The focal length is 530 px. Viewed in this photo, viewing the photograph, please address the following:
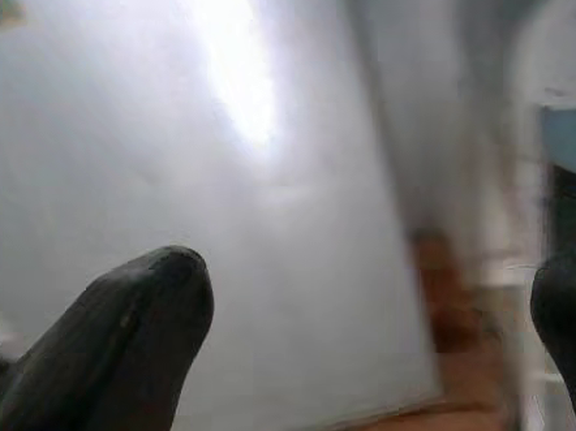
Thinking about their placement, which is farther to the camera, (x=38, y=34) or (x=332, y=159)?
(x=332, y=159)

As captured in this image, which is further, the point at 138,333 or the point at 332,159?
the point at 332,159

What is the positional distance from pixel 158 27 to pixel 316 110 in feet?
0.45

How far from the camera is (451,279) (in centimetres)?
89.9

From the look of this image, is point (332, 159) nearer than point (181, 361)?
No

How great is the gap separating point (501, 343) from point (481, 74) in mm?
448

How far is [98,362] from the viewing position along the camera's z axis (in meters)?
0.07

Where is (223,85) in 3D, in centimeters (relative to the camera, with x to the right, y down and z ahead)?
(-5.2, -10.6, 44.9)

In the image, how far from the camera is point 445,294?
0.87 meters

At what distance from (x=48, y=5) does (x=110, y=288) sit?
404 millimetres

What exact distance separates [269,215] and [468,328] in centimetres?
48.8

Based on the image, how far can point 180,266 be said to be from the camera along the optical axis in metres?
0.09

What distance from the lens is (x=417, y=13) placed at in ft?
2.81

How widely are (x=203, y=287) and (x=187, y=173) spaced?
40.5 centimetres

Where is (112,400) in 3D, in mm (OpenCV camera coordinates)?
(-22, 23, 66)

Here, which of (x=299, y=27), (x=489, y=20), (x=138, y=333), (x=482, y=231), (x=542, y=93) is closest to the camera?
(x=138, y=333)

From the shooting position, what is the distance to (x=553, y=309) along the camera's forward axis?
8.8 centimetres

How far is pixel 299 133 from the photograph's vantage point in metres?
0.47

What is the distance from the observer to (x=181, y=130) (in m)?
0.47

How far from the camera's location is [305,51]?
434 millimetres

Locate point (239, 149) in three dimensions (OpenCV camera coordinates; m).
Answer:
(-0.043, -0.058, 0.482)

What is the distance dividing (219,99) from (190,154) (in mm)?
59

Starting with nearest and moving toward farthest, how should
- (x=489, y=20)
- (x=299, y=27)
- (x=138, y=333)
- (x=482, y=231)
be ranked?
1. (x=138, y=333)
2. (x=299, y=27)
3. (x=489, y=20)
4. (x=482, y=231)
